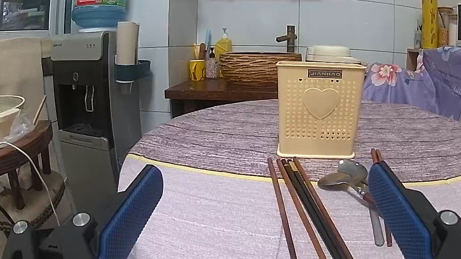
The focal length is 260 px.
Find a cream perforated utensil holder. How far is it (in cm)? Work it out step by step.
Position in the image: (319, 96)
Edge pixels: (279, 109), (359, 111)
Size in the image = sqrt((359 - 279)^2 + (111 - 109)^2) = 80 px
True size: about 13.0 cm
Depth = focal length * true size / size in the image = 260 * 13.0 / 80 = 42.2 cm
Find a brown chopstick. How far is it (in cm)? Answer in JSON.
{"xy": [270, 164], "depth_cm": 38.8}
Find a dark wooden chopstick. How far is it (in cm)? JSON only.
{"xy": [298, 166], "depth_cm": 38.0}
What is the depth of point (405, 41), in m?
1.41
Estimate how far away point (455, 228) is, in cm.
5.4
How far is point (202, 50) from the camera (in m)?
1.41
